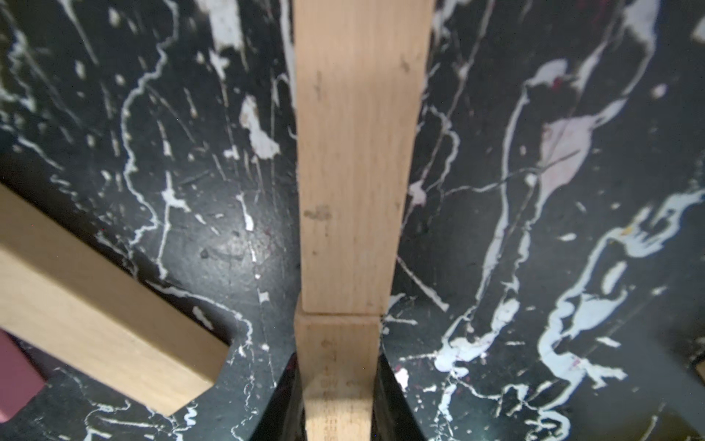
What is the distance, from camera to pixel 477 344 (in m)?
0.096

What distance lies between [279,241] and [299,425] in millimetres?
57

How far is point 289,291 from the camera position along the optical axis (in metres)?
0.086

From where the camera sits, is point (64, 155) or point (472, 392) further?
point (472, 392)

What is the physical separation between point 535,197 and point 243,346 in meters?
0.111

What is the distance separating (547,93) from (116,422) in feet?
0.674

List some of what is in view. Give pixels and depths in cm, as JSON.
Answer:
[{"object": "black marble tabletop", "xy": [534, 266], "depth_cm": 8.2}, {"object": "plain tan wooden block", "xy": [350, 171], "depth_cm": 5.4}]

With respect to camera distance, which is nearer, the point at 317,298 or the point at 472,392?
the point at 317,298

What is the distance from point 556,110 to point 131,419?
0.650ft

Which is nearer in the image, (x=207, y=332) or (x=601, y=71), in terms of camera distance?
(x=601, y=71)

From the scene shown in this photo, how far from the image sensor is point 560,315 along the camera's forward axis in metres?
0.090

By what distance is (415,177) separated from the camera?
0.069 meters

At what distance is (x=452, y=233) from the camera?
0.250 ft

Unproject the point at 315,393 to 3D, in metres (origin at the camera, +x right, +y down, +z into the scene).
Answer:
(-0.009, 0.052, 0.081)

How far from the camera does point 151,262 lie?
81 mm

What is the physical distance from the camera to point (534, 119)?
0.207 feet

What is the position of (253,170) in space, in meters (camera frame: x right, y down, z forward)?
(-0.025, -0.014, 0.069)

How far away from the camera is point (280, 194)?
0.234 feet
